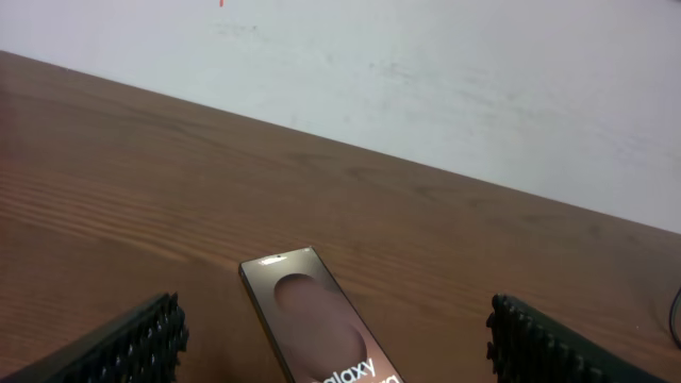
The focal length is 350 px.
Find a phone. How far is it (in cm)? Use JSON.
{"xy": [325, 345], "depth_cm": 26.5}
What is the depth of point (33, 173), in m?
0.336
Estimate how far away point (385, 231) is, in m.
0.428
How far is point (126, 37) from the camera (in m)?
0.526
